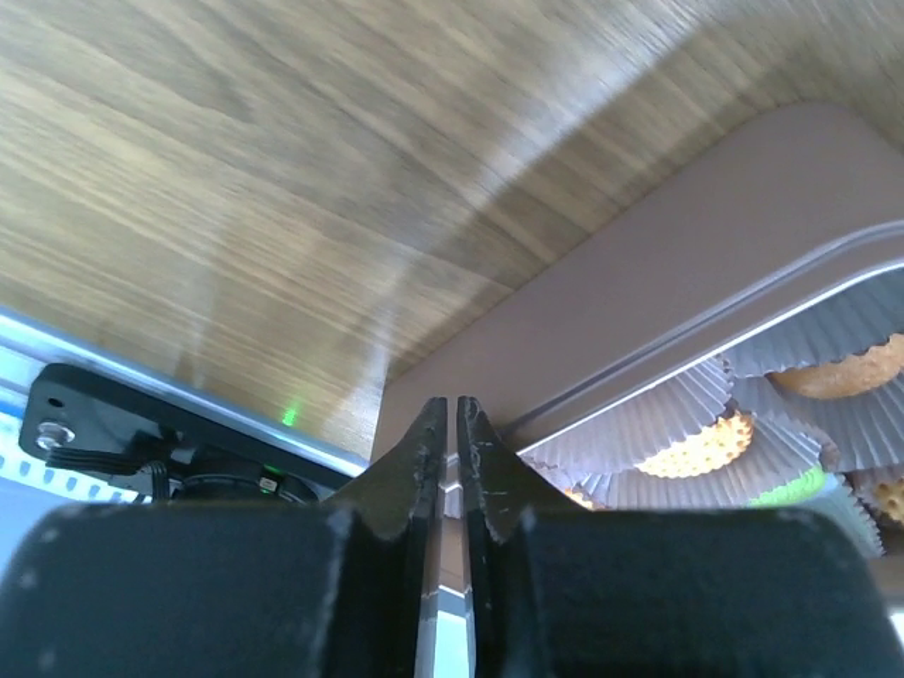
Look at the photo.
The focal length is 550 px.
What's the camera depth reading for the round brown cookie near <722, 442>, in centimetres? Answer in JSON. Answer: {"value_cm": 18.9}
